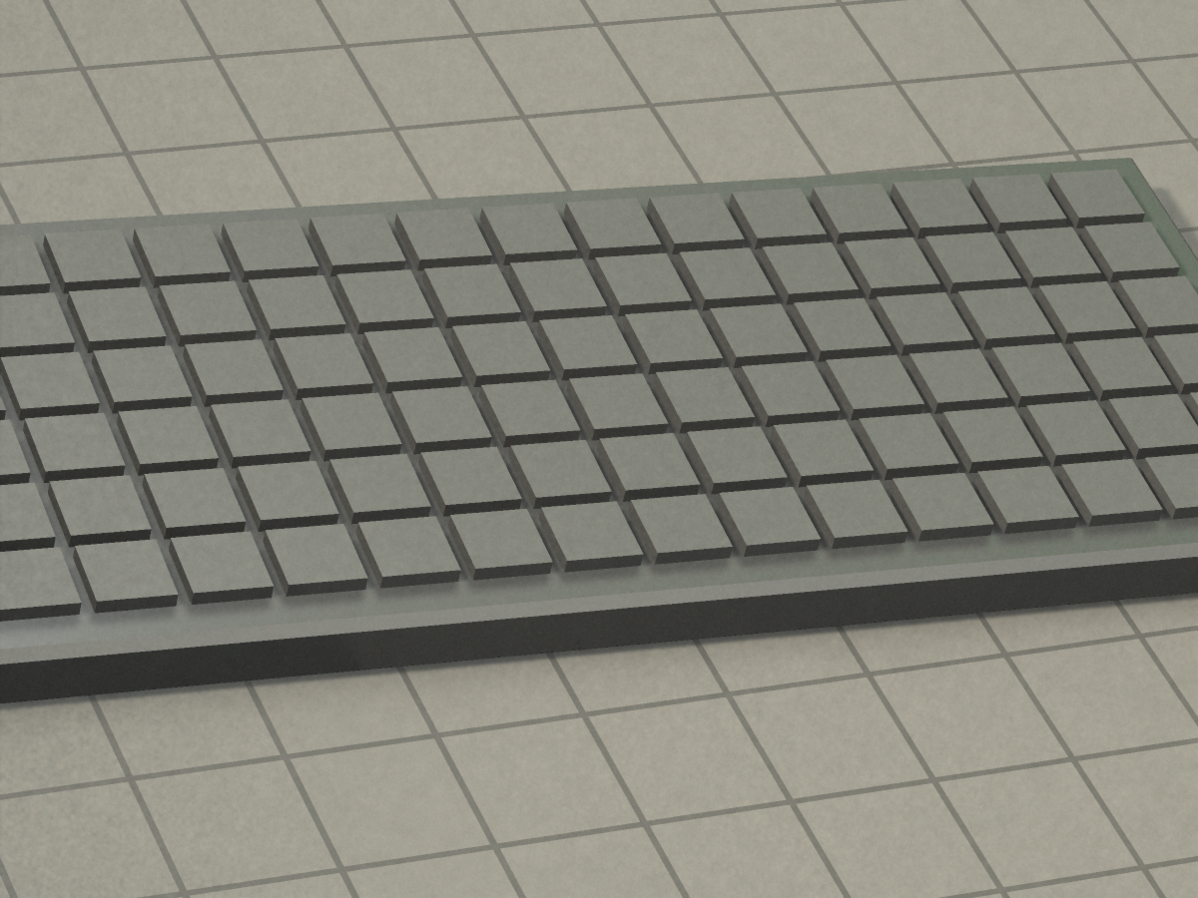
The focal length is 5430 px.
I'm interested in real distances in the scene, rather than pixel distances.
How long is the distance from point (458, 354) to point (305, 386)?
38 millimetres

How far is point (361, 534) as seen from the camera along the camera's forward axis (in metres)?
1.050

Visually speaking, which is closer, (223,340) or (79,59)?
(223,340)

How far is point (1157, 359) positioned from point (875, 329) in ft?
0.206

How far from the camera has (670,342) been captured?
1.115 m

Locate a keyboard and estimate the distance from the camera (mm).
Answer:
[586, 420], 1092 mm

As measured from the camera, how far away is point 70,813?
99.9 cm

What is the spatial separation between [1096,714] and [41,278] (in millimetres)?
229

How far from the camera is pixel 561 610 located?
41.33 inches

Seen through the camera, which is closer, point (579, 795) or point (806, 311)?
point (579, 795)

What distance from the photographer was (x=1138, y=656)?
109.1cm

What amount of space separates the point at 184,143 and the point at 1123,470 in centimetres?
21.6

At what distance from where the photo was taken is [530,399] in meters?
1.091

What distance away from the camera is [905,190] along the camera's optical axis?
1.172 metres

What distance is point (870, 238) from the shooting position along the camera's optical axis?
115.9 cm

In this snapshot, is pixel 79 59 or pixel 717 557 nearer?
pixel 717 557

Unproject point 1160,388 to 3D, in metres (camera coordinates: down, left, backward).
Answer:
(-0.013, -0.117, -1.135)

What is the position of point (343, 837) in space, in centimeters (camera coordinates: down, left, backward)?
(7.2, 4.7, -100.7)
